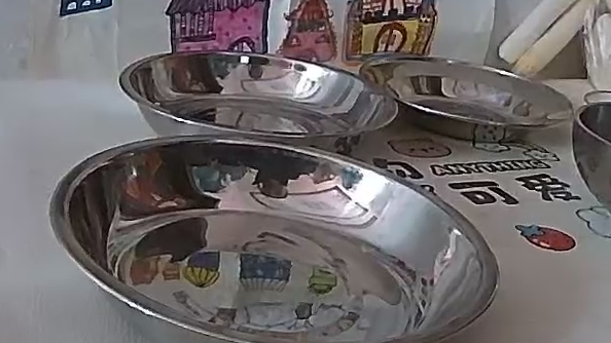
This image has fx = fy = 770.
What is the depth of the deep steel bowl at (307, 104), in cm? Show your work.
True size ≈ 16.2 cm
Opposite edges: (120, 85), (398, 113)
Size in the image = √((398 − 120)² + (113 − 85)²) = 279 px
Distance from the camera = focal length × true size / size in the image = 770 × 16.2 / 279 = 44.7 cm
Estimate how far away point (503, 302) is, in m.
0.300
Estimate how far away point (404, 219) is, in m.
0.320
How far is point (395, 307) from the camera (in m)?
0.274
